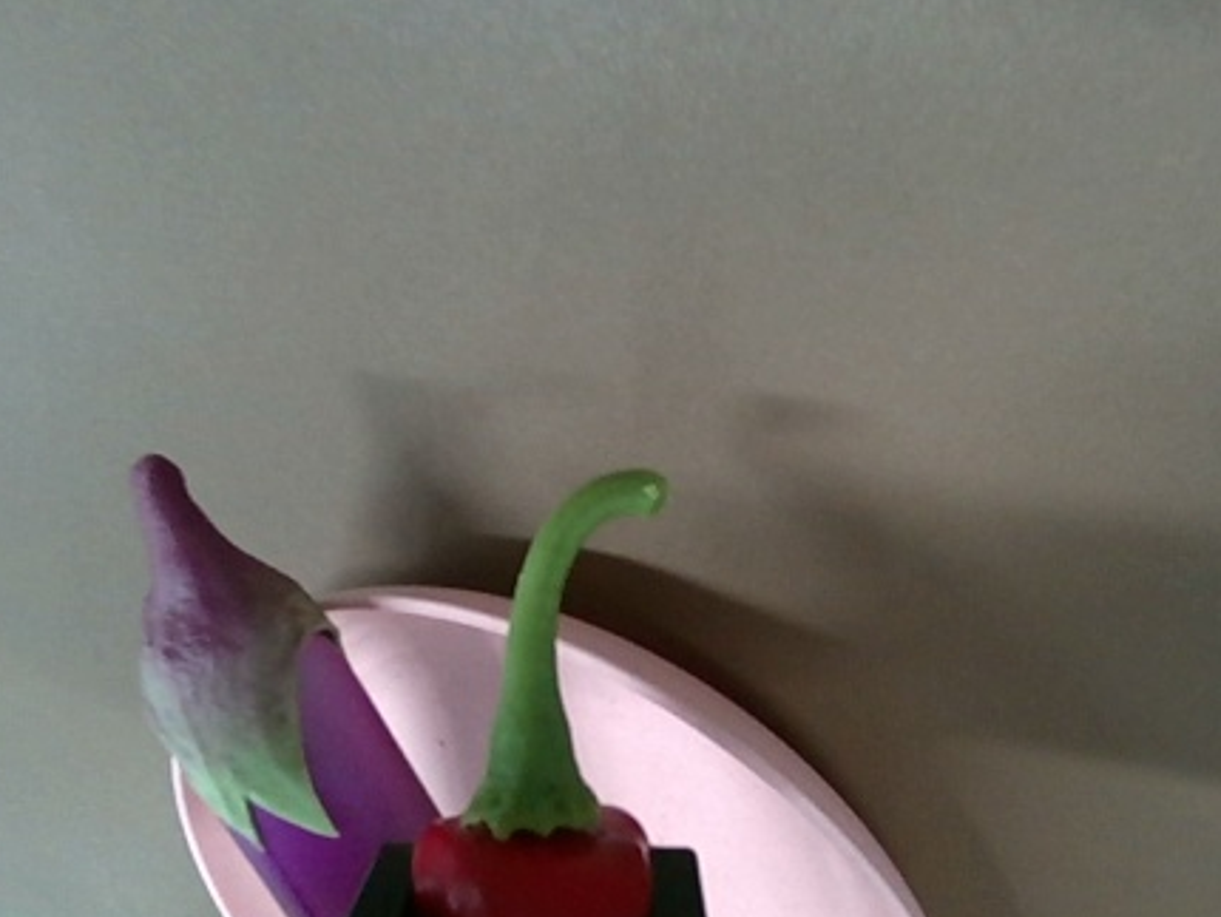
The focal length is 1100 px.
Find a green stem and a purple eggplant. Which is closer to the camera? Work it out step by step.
Green stem: pixel (535, 793), depth ≈ 14.7 cm
Purple eggplant: pixel (265, 719), depth ≈ 18.7 cm
Comparison: 14.7 < 18.7
Closer: green stem
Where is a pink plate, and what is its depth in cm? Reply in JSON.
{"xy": [802, 890], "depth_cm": 22.4}
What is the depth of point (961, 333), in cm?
16.3
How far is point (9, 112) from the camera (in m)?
0.223
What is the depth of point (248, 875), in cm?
29.0
